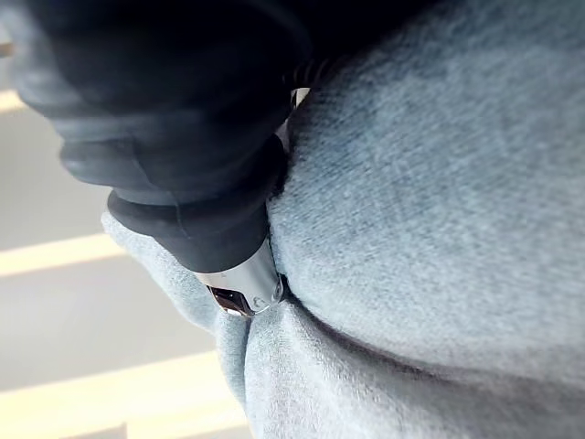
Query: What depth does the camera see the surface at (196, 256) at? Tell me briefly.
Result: The distance between the lens and the surface at (196, 256) is 6.5 cm.
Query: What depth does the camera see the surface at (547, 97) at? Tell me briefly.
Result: The distance between the lens and the surface at (547, 97) is 3.3 cm.
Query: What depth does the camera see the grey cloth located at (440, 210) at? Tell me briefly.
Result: The distance between the lens and the grey cloth located at (440, 210) is 4.3 cm.
